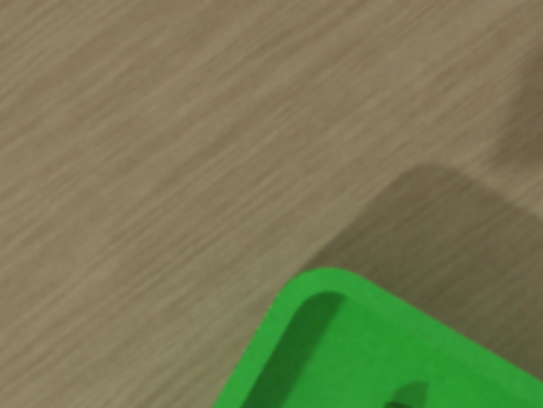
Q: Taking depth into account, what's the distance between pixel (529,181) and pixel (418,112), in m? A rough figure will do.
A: 0.04 metres.
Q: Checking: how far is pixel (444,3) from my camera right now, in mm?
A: 214 millimetres.
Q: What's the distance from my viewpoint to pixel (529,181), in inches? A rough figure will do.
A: 8 inches.
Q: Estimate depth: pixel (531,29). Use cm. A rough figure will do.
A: 21 centimetres.
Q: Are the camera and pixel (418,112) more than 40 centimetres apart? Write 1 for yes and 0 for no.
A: 0
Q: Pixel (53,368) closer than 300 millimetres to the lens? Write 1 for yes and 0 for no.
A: 1
